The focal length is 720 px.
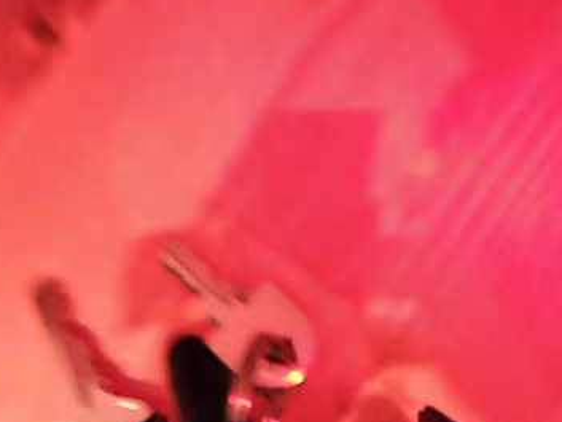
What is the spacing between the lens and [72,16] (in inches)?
6.42

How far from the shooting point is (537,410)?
140 mm

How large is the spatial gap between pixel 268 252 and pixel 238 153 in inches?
0.87

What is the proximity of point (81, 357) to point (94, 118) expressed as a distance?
5.2 centimetres

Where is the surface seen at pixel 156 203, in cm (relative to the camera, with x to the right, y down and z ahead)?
(-2.7, -0.2, 15.4)

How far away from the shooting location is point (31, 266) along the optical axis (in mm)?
155

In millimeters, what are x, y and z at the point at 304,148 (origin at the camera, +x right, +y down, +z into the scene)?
(5, -13, 153)

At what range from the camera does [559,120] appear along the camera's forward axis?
15.0 centimetres

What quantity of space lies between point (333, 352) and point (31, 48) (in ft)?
0.308

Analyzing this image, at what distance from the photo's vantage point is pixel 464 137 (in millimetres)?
151

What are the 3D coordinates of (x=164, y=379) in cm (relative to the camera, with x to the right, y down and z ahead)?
(-2.4, 3.5, 14.7)

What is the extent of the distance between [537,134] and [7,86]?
0.372 ft

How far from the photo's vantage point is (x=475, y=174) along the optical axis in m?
0.149

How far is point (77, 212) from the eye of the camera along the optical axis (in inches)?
6.13

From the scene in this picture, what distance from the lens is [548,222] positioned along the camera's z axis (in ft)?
0.480

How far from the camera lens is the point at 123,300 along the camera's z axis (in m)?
0.152

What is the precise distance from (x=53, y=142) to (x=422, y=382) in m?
0.094
